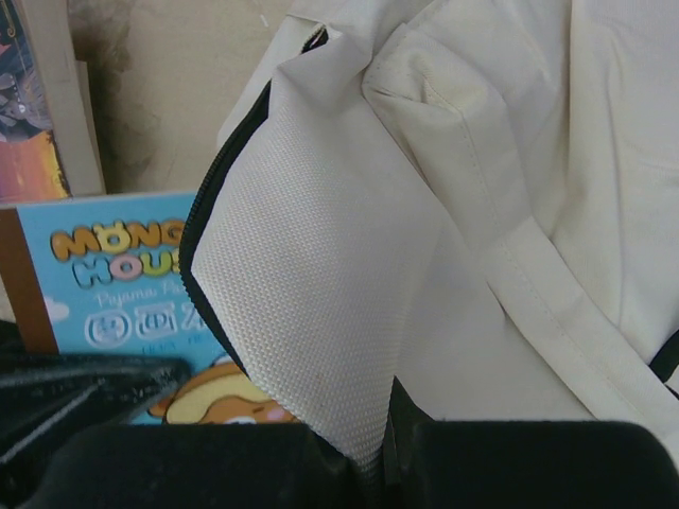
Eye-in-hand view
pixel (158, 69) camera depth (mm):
367
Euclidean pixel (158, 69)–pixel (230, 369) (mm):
259
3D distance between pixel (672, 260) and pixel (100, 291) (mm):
292
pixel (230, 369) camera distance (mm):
223
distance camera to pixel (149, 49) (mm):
367
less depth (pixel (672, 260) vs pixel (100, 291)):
pixel (100, 291)
